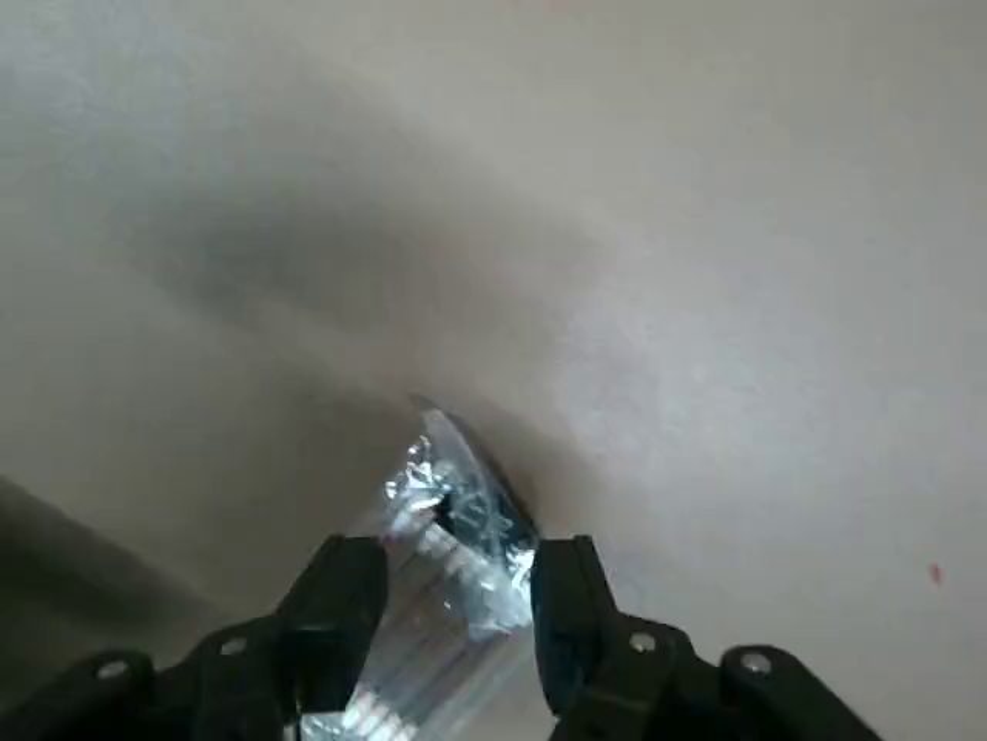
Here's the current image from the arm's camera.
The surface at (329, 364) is 0.0 centimeters above the table.
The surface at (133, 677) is 10.4 centimeters above the table.
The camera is 18.5 centimeters above the table.
